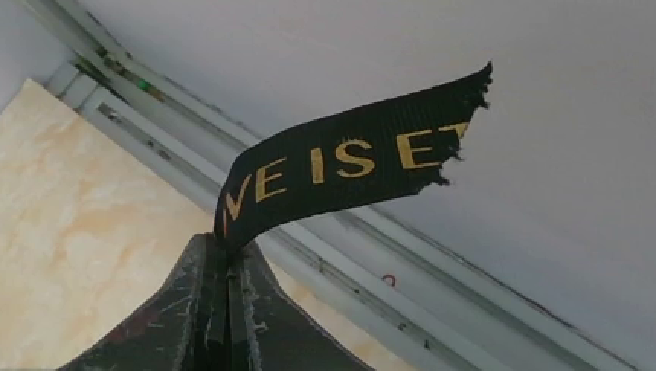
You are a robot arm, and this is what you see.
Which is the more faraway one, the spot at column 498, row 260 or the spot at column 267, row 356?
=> The spot at column 498, row 260
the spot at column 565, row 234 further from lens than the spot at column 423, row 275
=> No
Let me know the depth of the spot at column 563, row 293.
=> 14.2 inches
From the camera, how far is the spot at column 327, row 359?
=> 3.2 inches
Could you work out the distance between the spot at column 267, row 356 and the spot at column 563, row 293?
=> 12.1 inches
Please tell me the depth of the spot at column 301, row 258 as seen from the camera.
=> 16.8 inches
